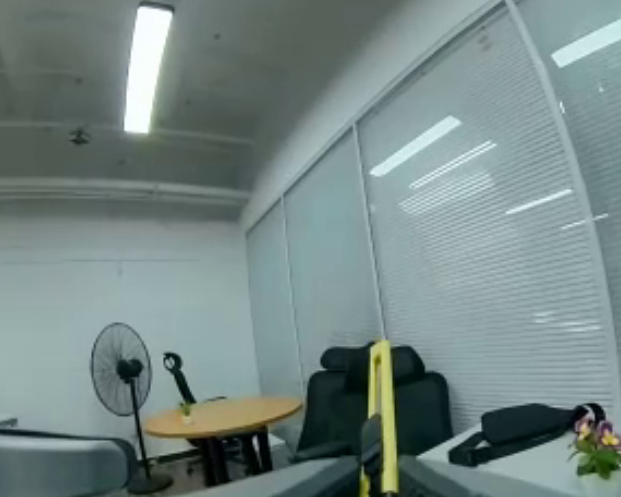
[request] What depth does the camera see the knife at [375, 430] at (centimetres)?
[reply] Approximately 11.0 cm.
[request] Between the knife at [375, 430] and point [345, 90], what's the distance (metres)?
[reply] Around 2.285 m.
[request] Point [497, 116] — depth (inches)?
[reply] The depth is 44.2 in.
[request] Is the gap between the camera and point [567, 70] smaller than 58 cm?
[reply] no
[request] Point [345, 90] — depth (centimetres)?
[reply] It's about 210.1 cm away.
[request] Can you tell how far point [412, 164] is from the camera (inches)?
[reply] I'd estimate 60.3 in.
